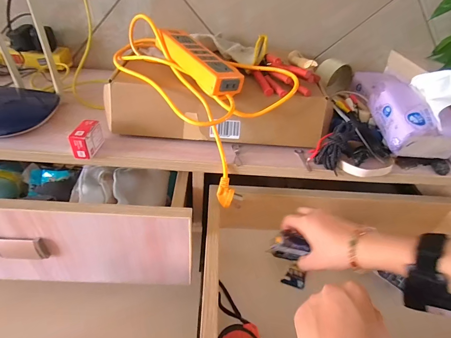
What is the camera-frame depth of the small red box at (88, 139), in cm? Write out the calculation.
Edges: (86, 119), (86, 159)
Physical size parallel to the image plane ≈ 6.1 cm
Apparent size = 159 - 119 = 40 px
Focal length ≈ 270 px
Depth = focal length · physical size / apparent size = 270 · 6.1 / 40 = 41.2 cm
